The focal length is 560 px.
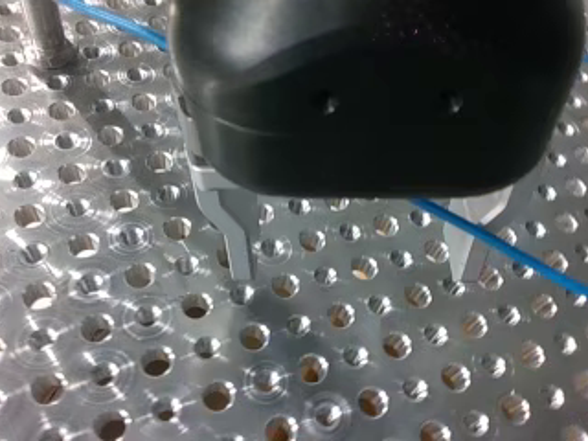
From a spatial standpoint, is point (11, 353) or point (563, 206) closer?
point (11, 353)

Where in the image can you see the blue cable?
[554, 276]

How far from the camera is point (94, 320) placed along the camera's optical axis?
0.542 ft

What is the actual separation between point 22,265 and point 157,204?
44 millimetres

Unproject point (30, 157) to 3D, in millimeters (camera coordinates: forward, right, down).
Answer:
(192, -88, -21)

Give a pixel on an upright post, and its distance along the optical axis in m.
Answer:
(43, 35), 0.205 m

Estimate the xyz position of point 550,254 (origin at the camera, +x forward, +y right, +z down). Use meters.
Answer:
(0.202, 0.094, 0.012)

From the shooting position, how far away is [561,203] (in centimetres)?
21.6

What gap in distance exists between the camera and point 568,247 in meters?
0.205

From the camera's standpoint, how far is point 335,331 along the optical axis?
0.568 feet

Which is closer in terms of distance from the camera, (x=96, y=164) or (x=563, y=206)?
(x=96, y=164)

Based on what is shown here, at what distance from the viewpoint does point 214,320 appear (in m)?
0.169

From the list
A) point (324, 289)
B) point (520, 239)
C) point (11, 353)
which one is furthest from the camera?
point (520, 239)

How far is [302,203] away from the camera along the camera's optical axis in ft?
0.649

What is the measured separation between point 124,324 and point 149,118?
3.18 inches

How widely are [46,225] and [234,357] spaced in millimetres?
73

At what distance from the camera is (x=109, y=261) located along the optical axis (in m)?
0.175

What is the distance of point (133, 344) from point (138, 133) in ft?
0.262

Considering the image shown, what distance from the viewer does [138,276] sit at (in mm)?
176
